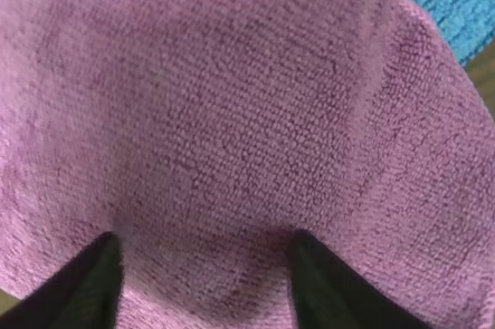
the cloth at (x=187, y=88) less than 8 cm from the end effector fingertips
yes
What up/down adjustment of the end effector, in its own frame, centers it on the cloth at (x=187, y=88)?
up: 4.2 cm
